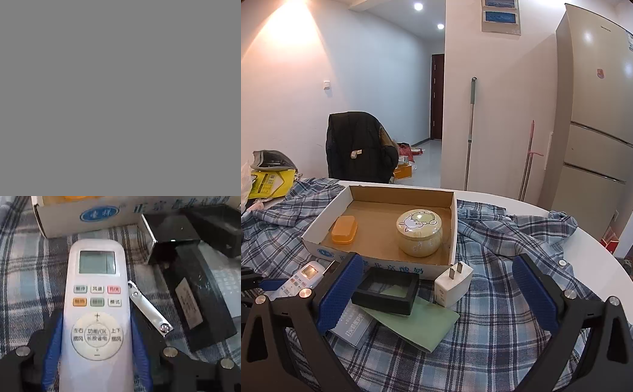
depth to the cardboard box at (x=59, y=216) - 13 centimetres
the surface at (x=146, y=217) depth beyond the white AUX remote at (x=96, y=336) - 3 centimetres
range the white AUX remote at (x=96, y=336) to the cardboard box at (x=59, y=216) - 9 centimetres
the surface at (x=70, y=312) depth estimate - 11 centimetres
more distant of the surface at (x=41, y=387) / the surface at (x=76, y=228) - the surface at (x=76, y=228)
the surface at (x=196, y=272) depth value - 12 centimetres
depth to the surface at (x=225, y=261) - 14 centimetres
